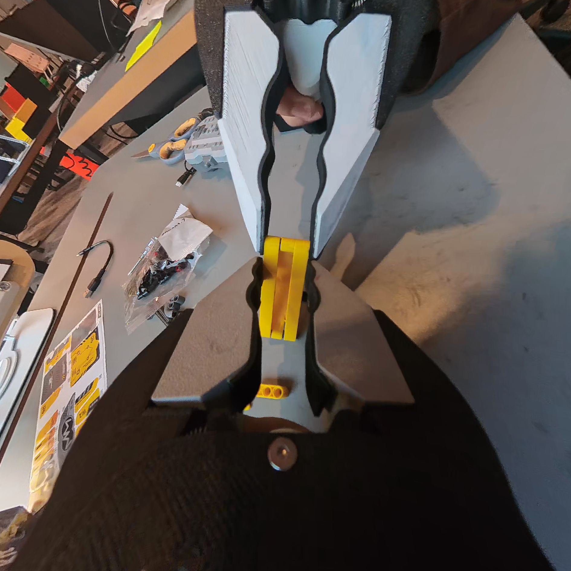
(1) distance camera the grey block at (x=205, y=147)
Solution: 0.268 meters.
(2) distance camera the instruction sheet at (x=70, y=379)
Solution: 0.293 meters.
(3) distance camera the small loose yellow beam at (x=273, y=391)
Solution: 0.153 meters.
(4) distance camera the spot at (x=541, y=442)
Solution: 0.097 meters.
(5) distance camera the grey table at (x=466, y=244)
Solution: 0.136 meters.
